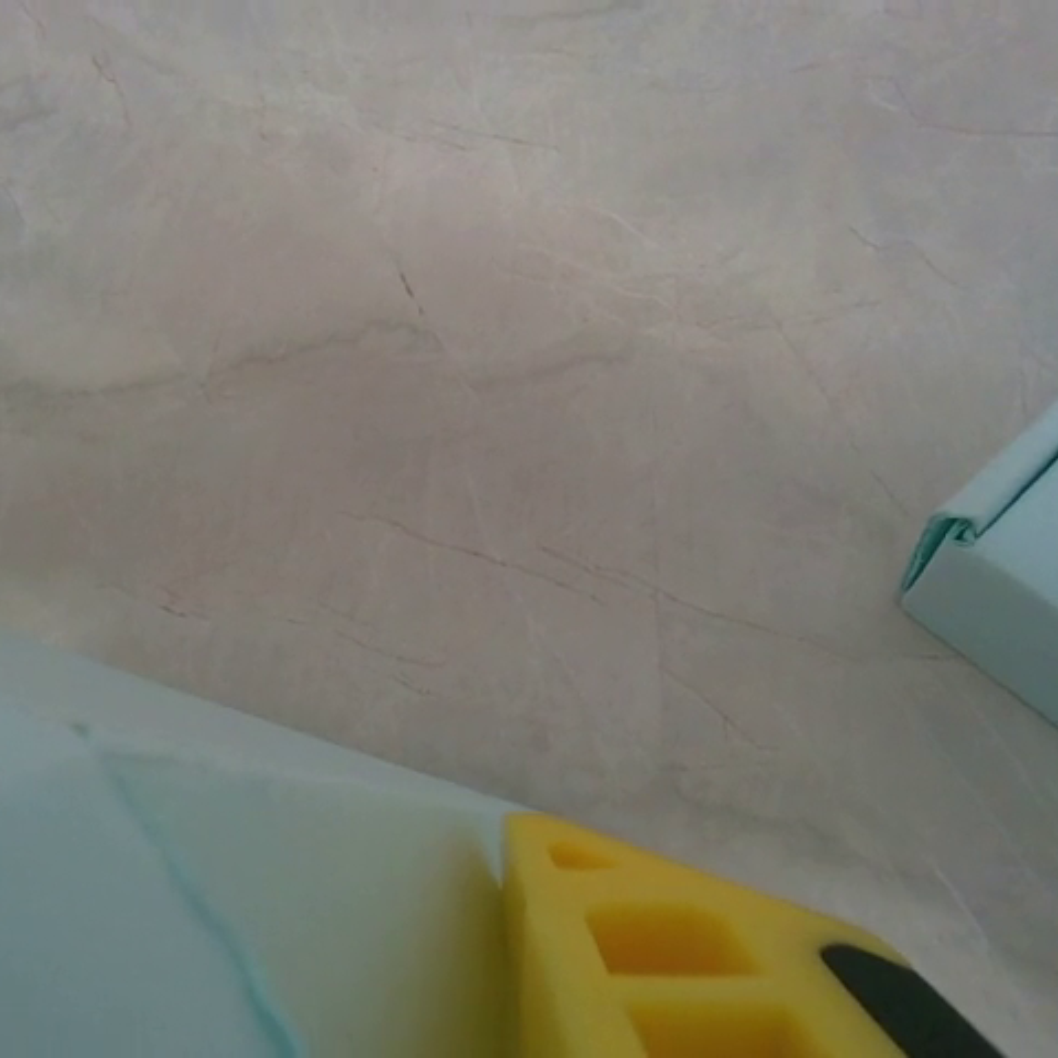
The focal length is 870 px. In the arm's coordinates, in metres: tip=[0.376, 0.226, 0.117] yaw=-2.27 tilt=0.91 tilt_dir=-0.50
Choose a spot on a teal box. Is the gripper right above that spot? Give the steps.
Teal box: at (1017, 574)
Where the gripper would land: (549, 891)
Gap right in the picture: about 0.087 m
Gap up in the picture: about 0.046 m
Picture right, in the arm's axes = (cos(yaw), sin(yaw)) = (cos(-2.27), sin(-2.27)) = (-0.644, -0.765)
Picture up, in the arm's axes = (-sin(yaw), cos(yaw)) = (0.765, -0.644)
Move = gap right * picture right + gap up * picture up = 0.087 * (-0.644, -0.765) + 0.046 * (0.765, -0.644) = (-0.021, -0.096) m
Goal = tip + move = (0.376, 0.226) + (-0.021, -0.096) = (0.355, 0.130) m
Distance to move = sqrt((-0.021)^2 + (-0.096)^2) = 0.098 m
Lined up (within 0.02 m)? 0.098 >= 0.02, so no
